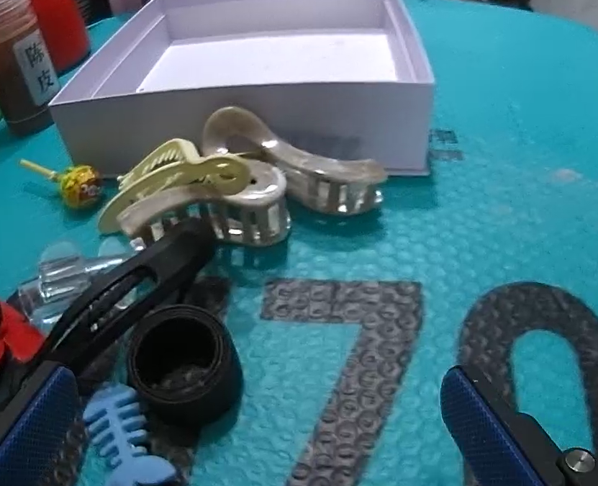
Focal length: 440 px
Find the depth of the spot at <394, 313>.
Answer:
Approx. 18.4 cm
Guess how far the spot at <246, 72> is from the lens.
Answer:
Approx. 33.6 cm
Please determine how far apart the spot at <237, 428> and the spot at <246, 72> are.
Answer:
Approx. 27.5 cm
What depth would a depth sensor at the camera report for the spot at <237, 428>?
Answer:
Approx. 15.4 cm
